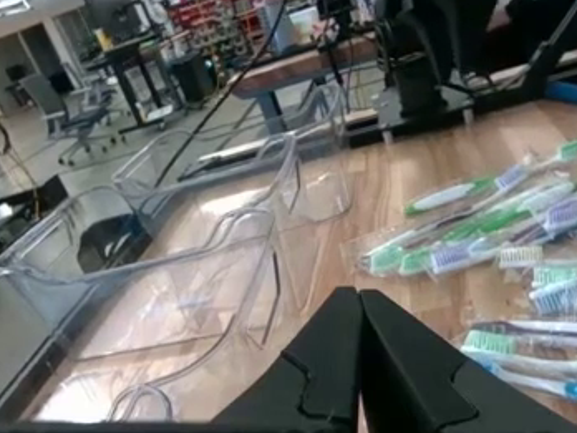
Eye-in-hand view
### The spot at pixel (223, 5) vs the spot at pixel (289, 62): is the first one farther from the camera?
yes

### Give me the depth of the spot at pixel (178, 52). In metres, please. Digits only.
5.44

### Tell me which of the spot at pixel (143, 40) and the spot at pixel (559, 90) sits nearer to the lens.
spot at pixel (559, 90)

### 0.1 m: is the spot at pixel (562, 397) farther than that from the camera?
yes

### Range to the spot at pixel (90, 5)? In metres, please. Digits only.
5.29

